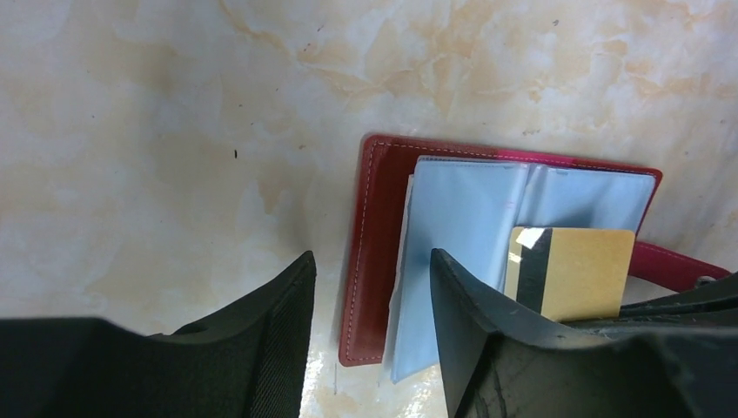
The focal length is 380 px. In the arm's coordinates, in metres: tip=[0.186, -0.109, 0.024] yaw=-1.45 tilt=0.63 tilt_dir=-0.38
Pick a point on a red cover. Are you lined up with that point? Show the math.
Red cover: pixel (391, 152)
Spot straight below the gripper: (365, 245)
Error right in the picture ≈ 0.010 m
Error up in the picture ≈ 0.039 m
Picture right, in the arm's axes = (cos(yaw), sin(yaw)) = (cos(-1.45), sin(-1.45)) = (0.121, -0.993)
Picture up, in the arm's axes = (-sin(yaw), cos(yaw)) = (0.993, 0.121)
Move = error right · picture right + error up · picture up = 0.010 · (0.121, -0.993) + 0.039 · (0.993, 0.121) = (0.040, -0.005) m
New position = tip + move = (0.186, -0.109) + (0.040, -0.005) = (0.226, -0.114) m
Length of the move = √(0.040² + (-0.005)²) = 0.040 m
Lined up (within 0.02 m)? 0.040 ≥ 0.02, so no
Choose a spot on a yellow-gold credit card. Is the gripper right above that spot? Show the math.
Yellow-gold credit card: pixel (567, 261)
Spot straight below the gripper: (365, 245)
Error right in the picture ≈ 0.090 m
Error up in the picture ≈ -0.013 m
Picture right, in the arm's axes = (cos(yaw), sin(yaw)) = (cos(-1.45), sin(-1.45)) = (0.121, -0.993)
Picture up, in the arm's axes = (-sin(yaw), cos(yaw)) = (0.993, 0.121)
Move = error right · picture right + error up · picture up = 0.090 · (0.121, -0.993) + (-0.013) · (0.993, 0.121) = (-0.002, -0.091) m
New position = tip + move = (0.186, -0.109) + (-0.002, -0.091) = (0.184, -0.200) m
Length of the move = √((-0.002)² + (-0.091)²) = 0.091 m
Lined up (within 0.02 m)? 0.091 ≥ 0.02, so no
